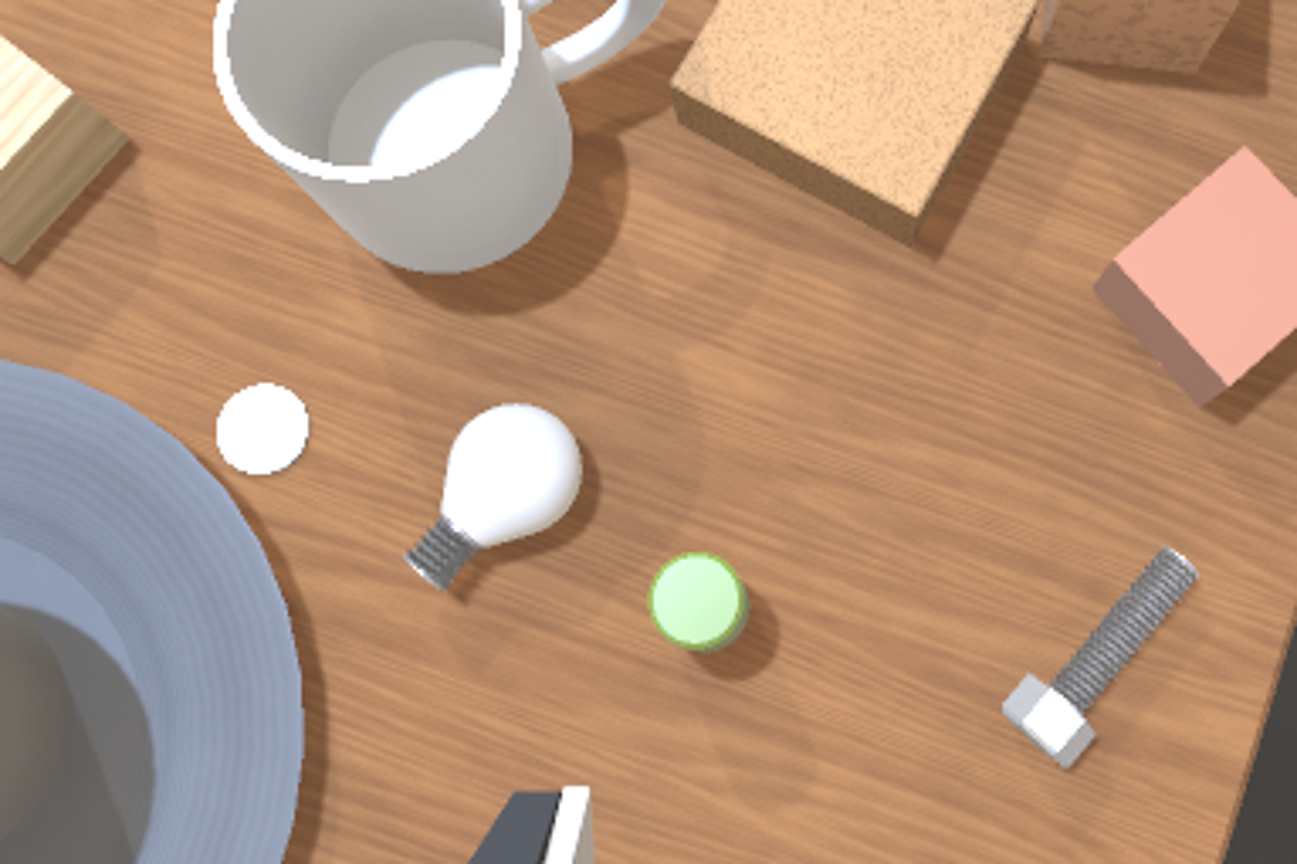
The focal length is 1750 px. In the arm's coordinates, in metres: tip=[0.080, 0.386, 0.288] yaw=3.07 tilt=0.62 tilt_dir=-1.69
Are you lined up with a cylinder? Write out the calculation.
Cylinder: at (699, 601)
Going straight down, the gripper lands at: (873, 734)
Gap right in the image ≈ -0.041 m
Gap up in the image ≈ 0.030 m
Image right, in the arm's axes = (cos(yaw), sin(yaw)) = (cos(3.07), sin(3.07)) = (-0.997, 0.072)
Image up, in the arm's axes = (-sin(yaw), cos(yaw)) = (-0.072, -0.997)
Move = gap right · image right + gap up · image up = -0.041 · (-0.997, 0.072) + 0.030 · (-0.072, -0.997) = (0.039, -0.033) m
New position = tip + move = (0.080, 0.386) + (0.039, -0.033) = (0.119, 0.353) m
Length of the move = √(0.039² + (-0.033)²) = 0.051 m
Lined up (within 0.02 m)? 0.051 ≥ 0.02, so no
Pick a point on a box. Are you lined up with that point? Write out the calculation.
Box: at (851, 59)
Going straight down, the gripper lands at: (873, 734)
Gap right in the image ≈ -0.009 m
Gap up in the image ≈ 0.164 m
Image right, in the arm's axes = (cos(yaw), sin(yaw)) = (cos(3.07), sin(3.07)) = (-0.997, 0.072)
Image up, in the arm's axes = (-sin(yaw), cos(yaw)) = (-0.072, -0.997)
Move = gap right · image right + gap up · image up = -0.009 · (-0.997, 0.072) + 0.164 · (-0.072, -0.997) = (-0.003, -0.164) m
New position = tip + move = (0.080, 0.386) + (-0.003, -0.164) = (0.077, 0.222) m
Length of the move = √((-0.003)² + (-0.164)²) = 0.164 m
Lined up (within 0.02 m)? 0.164 ≥ 0.02, so no
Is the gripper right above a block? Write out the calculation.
Block: at (1224, 276)
Going straight down, the gripper lands at: (873, 734)
Gap right in the image ≈ 0.083 m
Gap up in the image ≈ 0.110 m
Image right, in the arm's axes = (cos(yaw), sin(yaw)) = (cos(3.07), sin(3.07)) = (-0.997, 0.072)
Image up, in the arm's axes = (-sin(yaw), cos(yaw)) = (-0.072, -0.997)
Move = gap right · image right + gap up · image up = 0.083 · (-0.997, 0.072) + 0.110 · (-0.072, -0.997) = (-0.091, -0.104) m
New position = tip + move = (0.080, 0.386) + (-0.091, -0.104) = (-0.011, 0.282) m
Length of the move = √((-0.091)² + (-0.104)²) = 0.138 m
Lined up (within 0.02 m)? 0.138 ≥ 0.02, so no
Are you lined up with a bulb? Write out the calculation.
Bulb: at (499, 486)
Going straight down, the gripper lands at: (873, 734)
Gap right in the image ≈ -0.089 m
Gap up in the image ≈ 0.056 m
Image right, in the arm's axes = (cos(yaw), sin(yaw)) = (cos(3.07), sin(3.07)) = (-0.997, 0.072)
Image up, in the arm's axes = (-sin(yaw), cos(yaw)) = (-0.072, -0.997)
Move = gap right · image right + gap up · image up = -0.089 · (-0.997, 0.072) + 0.056 · (-0.072, -0.997) = (0.085, -0.062) m
New position = tip + move = (0.080, 0.386) + (0.085, -0.062) = (0.165, 0.324) m
Length of the move = √(0.085² + (-0.062)²) = 0.105 m
Lined up (within 0.02 m)? 0.105 ≥ 0.02, so no
